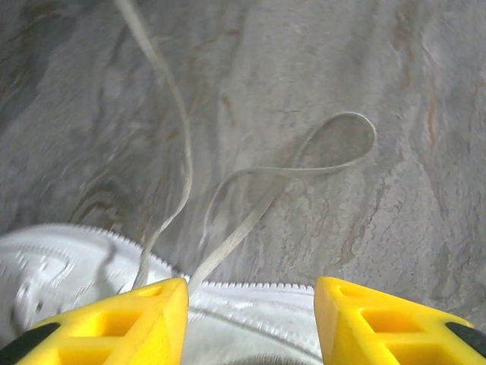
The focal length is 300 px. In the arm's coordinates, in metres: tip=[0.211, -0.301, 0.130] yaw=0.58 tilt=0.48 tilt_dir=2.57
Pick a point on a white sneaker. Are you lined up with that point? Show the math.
White sneaker: at (59, 268)
Going straight down, the gripper lands at: (285, 232)
Gap right in the picture: about -0.125 m
Gap up in the picture: about -0.015 m
Picture right, in the arm's axes = (cos(yaw), sin(yaw)) = (cos(0.58), sin(0.58)) = (0.836, 0.548)
Picture up, in the arm's axes = (-sin(yaw), cos(yaw)) = (-0.548, 0.836)
Move = gap right * picture right + gap up * picture up = -0.125 * (0.836, 0.548) + (-0.015) * (-0.548, 0.836) = (-0.096, -0.081) m
Goal = tip + move = (0.211, -0.301) + (-0.096, -0.081) = (0.115, -0.382) m
Length of the move = sqrt((-0.096)^2 + (-0.081)^2) = 0.126 m
Lined up (within 0.02 m)? 0.126 >= 0.02, so no
